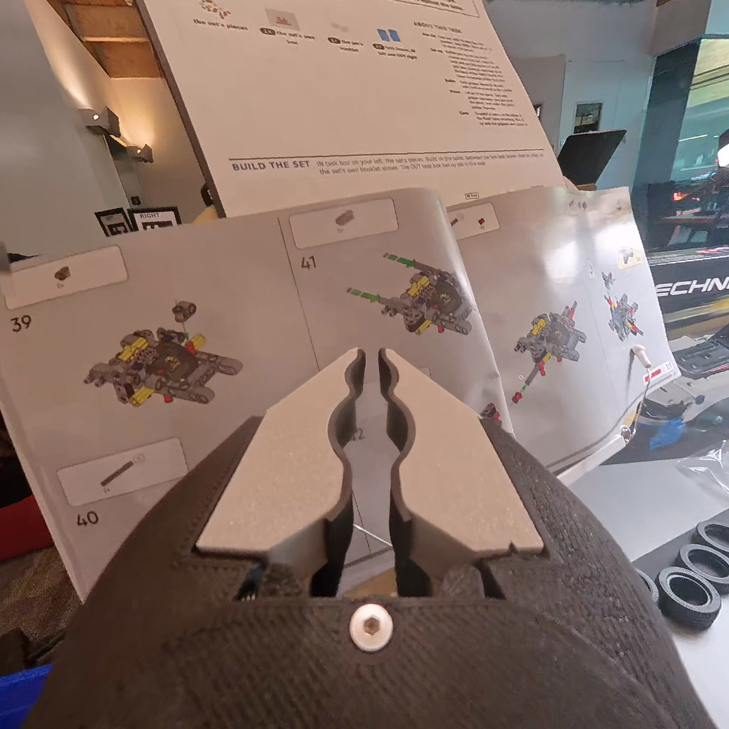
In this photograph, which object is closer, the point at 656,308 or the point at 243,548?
the point at 243,548

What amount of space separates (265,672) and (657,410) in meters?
0.538

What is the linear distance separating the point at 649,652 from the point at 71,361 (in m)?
0.213

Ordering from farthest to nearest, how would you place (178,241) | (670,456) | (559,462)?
(670,456), (559,462), (178,241)

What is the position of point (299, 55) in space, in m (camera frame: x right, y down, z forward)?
(-0.039, -0.189, 0.232)

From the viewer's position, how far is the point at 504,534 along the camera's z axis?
64 mm

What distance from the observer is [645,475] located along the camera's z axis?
43.9cm

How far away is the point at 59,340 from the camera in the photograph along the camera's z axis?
0.165m

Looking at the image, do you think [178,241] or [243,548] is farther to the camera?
[178,241]

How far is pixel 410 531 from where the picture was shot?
68 mm

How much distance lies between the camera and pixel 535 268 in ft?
0.815

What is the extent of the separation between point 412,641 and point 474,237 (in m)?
0.236

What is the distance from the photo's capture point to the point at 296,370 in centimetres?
18.3

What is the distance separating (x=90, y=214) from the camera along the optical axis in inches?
137.06

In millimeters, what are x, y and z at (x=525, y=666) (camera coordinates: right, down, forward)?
(21, 40, 43)

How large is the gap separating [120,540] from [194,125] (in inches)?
8.22

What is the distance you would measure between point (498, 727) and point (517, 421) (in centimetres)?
20.9

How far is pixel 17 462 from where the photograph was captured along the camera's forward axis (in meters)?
1.403

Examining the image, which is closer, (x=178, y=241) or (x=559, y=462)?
(x=178, y=241)

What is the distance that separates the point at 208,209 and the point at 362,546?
192mm

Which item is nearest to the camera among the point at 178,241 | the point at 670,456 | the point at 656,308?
the point at 178,241

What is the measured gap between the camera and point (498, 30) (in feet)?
12.873

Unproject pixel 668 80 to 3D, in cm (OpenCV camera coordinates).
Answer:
(367.0, -338.8, 437.7)
